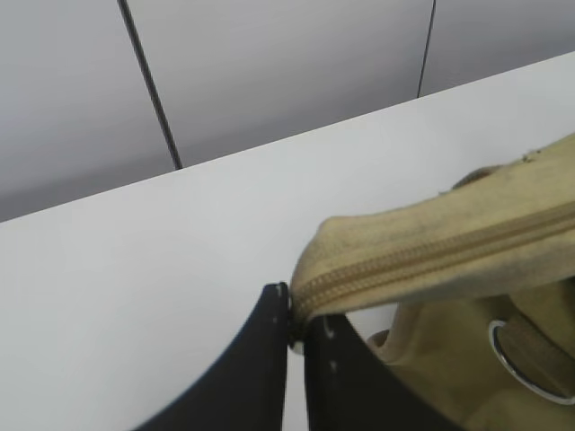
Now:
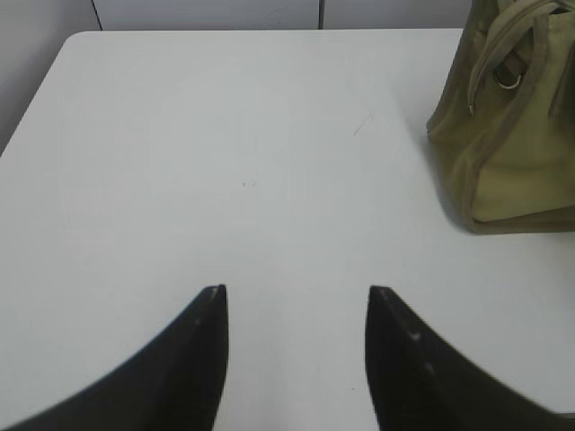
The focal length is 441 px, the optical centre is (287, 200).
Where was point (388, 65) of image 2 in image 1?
[287, 216]
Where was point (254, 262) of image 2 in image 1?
out of view
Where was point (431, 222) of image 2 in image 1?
out of view
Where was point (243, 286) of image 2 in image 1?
out of view
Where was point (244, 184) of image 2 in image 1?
out of view
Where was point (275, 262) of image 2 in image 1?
out of view
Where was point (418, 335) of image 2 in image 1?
on the gripper
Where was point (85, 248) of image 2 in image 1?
out of view
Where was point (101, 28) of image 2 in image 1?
out of view
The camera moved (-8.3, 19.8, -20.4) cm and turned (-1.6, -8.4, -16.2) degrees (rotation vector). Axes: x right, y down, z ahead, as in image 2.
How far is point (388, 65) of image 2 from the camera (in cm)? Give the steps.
In image 1: (287, 216)
Lens distortion: small
Corrected for the turn = (287, 216) rotated by (1.6, 8.4, 16.2) degrees = (348, 212)
Parallax in y = 212 − 65 = 147 px
Pixels from centre = 212 − 200 = 12 px
Depth = (focal length × move down − pixels from centre × move ahead) ÷ parallax = (441 × 19.8 − 12 × (-20.4)) ÷ 147 = (8731.8 − (-244.8)) ÷ 147 = 8976.6 ÷ 147 = 61.1 cm
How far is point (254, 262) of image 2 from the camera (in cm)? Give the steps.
In image 1: out of view, so can't triangulate
Estimated depth ≈ 39.8 cm
